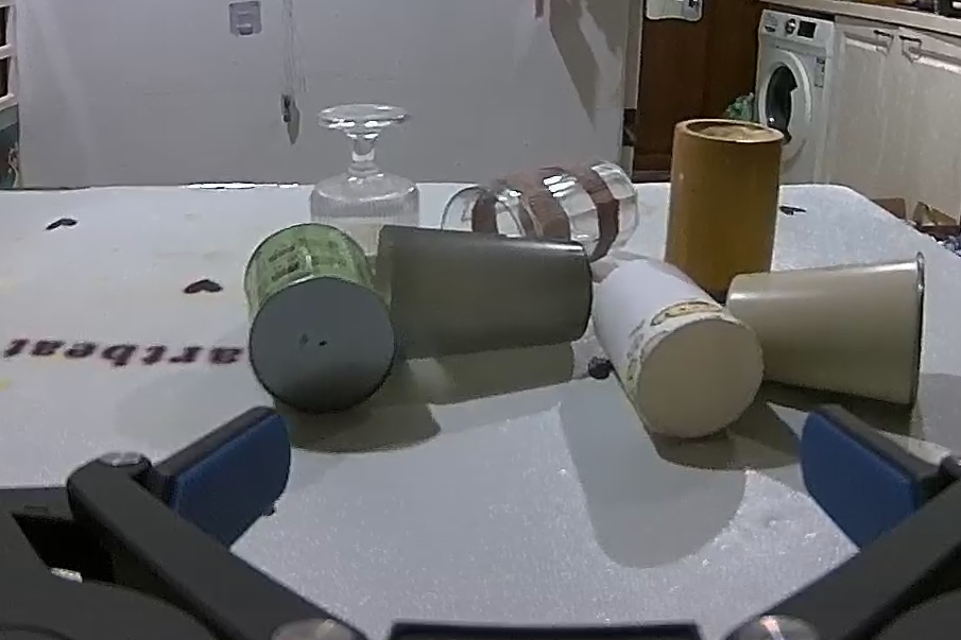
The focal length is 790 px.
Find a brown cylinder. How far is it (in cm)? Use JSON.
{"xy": [722, 203], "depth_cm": 44.6}
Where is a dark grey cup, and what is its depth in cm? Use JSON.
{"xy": [481, 292], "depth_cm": 39.7}
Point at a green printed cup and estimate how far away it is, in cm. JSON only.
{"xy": [318, 317], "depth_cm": 34.5}
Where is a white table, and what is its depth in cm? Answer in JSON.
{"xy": [3, 266], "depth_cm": 49.0}
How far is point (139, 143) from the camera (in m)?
1.228
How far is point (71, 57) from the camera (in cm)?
116.5
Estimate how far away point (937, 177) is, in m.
2.007
